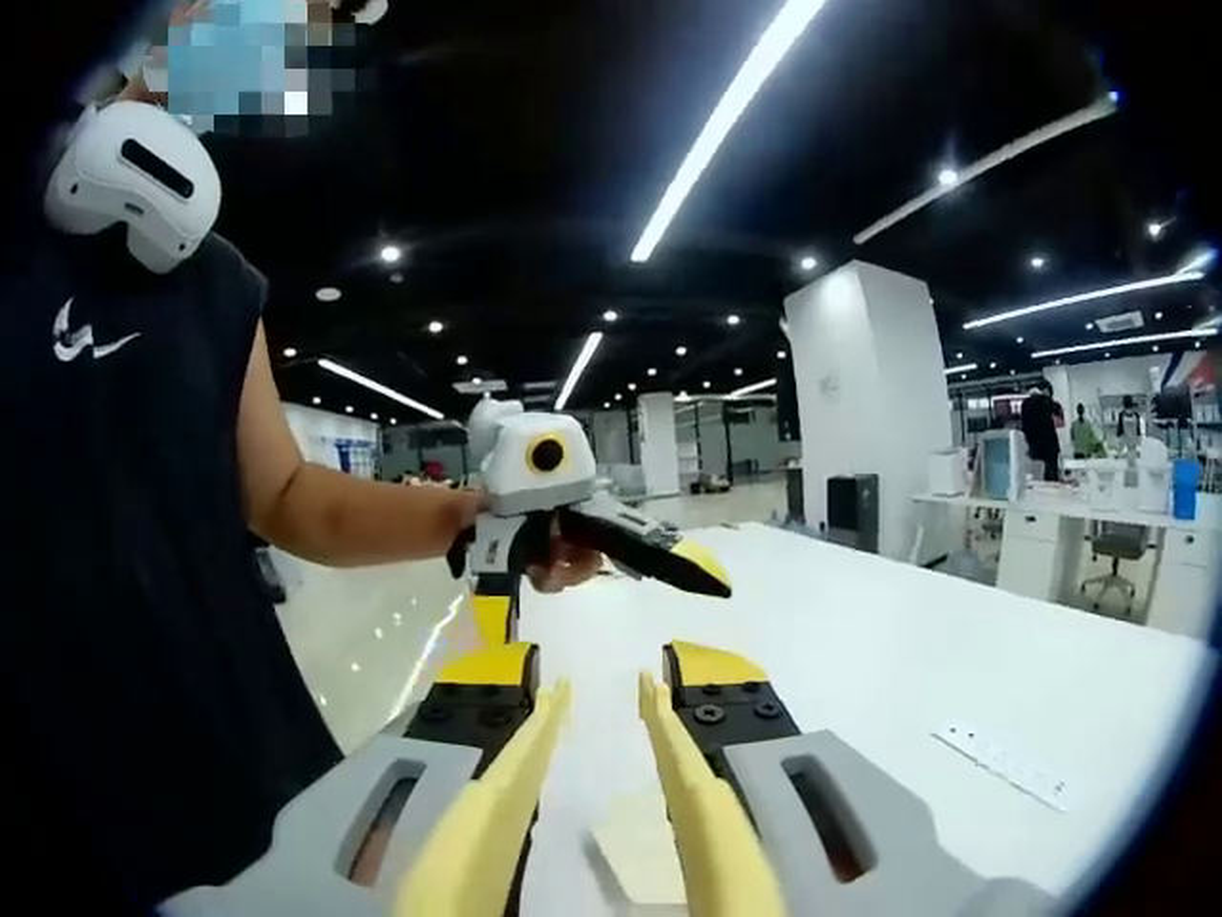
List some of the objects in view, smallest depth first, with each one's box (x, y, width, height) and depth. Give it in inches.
black computer tower: [827, 474, 51, 80]; 97.5 in
black computer tower: [785, 466, 21, 57]; 141.0 in

